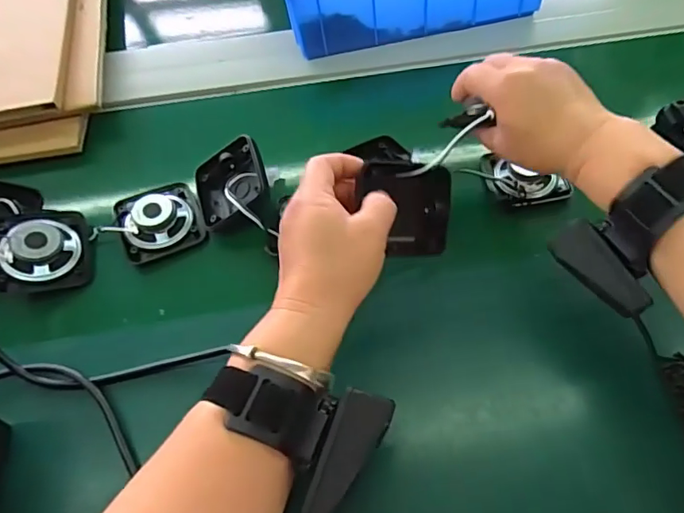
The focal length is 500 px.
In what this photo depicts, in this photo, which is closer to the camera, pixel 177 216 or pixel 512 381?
pixel 512 381

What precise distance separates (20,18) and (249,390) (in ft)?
1.853

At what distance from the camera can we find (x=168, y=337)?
423 millimetres

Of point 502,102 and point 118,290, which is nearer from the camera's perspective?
point 502,102

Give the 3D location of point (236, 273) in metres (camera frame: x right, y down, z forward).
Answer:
(-0.087, 0.014, 0.447)

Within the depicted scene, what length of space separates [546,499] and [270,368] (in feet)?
0.830

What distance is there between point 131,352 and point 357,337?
0.176 m

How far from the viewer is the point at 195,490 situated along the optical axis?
0.242 meters

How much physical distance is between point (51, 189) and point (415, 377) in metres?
0.391

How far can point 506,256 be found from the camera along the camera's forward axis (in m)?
0.422

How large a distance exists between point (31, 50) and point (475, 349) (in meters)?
0.561

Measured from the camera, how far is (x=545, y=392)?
39.4 cm

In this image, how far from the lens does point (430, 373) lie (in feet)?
1.407

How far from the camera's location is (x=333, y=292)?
11.46 inches

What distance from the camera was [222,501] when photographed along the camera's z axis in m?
0.245

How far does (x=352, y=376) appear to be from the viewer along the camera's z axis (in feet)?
1.399

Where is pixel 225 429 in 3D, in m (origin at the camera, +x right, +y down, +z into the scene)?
(-0.055, 0.085, 0.258)

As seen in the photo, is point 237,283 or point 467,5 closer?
point 237,283

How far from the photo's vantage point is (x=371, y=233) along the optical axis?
0.305m

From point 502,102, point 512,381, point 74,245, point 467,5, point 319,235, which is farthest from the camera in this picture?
point 467,5

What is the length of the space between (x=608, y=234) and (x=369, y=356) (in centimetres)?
22.0

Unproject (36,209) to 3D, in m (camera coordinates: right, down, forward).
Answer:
(-0.260, -0.041, 0.475)

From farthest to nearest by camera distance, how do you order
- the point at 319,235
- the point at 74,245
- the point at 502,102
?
the point at 74,245
the point at 502,102
the point at 319,235
